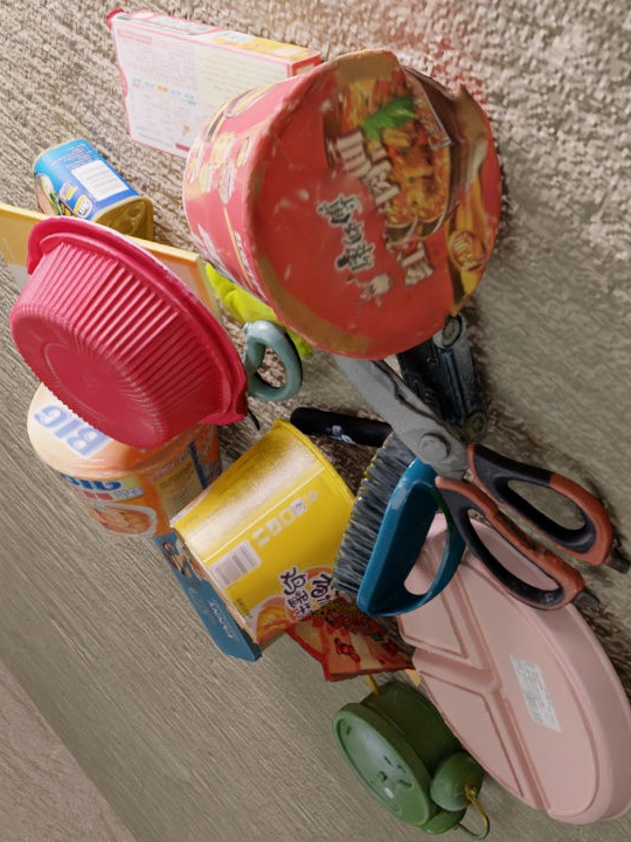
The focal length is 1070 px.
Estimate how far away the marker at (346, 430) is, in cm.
72.5
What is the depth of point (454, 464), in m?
0.579
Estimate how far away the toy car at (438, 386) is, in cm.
60.4
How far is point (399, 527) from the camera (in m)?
0.638
